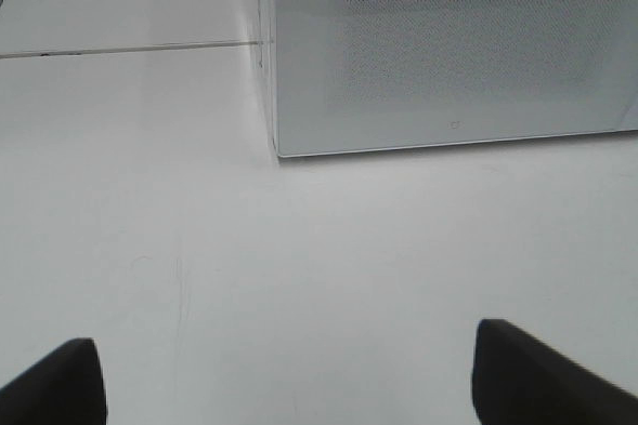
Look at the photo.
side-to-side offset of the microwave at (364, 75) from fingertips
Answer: right: 0.072 m
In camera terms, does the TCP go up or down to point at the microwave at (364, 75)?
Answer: up
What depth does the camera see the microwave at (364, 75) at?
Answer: 0.472 m
